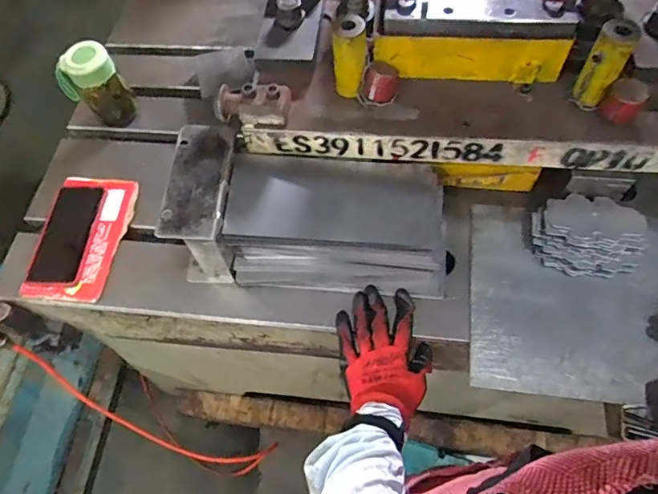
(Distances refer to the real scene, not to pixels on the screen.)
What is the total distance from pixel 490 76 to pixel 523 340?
346 millimetres

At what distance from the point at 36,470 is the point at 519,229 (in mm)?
1337

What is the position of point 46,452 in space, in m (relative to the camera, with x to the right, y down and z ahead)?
(-0.754, 0.551, 1.321)

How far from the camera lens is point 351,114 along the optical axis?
64.2cm

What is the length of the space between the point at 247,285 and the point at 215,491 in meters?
1.12

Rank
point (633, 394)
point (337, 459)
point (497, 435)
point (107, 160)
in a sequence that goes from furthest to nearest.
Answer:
point (497, 435)
point (107, 160)
point (633, 394)
point (337, 459)

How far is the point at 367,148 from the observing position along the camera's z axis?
65.2cm

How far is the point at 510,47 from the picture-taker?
610mm

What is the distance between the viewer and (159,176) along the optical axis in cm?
77.8

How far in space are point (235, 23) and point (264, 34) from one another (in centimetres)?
30.1

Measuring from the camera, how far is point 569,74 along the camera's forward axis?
2.084 feet

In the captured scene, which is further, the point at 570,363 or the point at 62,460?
the point at 62,460

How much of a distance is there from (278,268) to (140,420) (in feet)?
3.98

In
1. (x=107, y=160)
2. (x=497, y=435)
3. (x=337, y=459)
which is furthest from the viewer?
(x=497, y=435)

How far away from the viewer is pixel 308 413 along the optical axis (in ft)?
4.32

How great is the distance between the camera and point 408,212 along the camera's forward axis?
0.66 metres

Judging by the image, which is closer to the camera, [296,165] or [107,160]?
[296,165]

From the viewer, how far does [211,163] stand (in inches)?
24.33

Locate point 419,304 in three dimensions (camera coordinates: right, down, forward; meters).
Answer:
(0.118, 0.075, 0.648)

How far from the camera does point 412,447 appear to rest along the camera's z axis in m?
1.20

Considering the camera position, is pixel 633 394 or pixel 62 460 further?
pixel 62 460

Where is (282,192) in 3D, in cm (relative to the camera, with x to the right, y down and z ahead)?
(-5.9, -7.0, 62.9)

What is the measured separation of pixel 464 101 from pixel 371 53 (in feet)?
0.45
